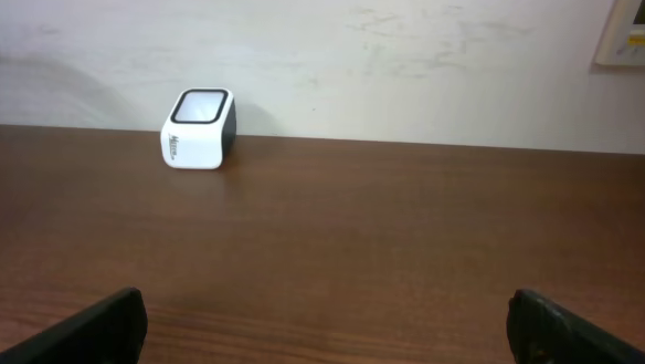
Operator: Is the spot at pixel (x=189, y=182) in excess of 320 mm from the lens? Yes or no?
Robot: yes
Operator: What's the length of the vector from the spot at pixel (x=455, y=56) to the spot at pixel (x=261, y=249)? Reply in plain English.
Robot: 418 mm
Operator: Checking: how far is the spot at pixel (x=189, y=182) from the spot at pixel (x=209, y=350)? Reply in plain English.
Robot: About 279 mm.
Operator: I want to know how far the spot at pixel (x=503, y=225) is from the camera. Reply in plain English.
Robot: About 416 mm from the camera.
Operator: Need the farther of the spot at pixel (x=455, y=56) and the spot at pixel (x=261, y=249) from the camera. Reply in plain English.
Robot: The spot at pixel (x=455, y=56) is more distant.
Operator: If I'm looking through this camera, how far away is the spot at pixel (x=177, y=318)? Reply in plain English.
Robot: 300 mm from the camera.
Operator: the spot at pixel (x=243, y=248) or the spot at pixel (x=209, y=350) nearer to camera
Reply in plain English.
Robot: Going with the spot at pixel (x=209, y=350).
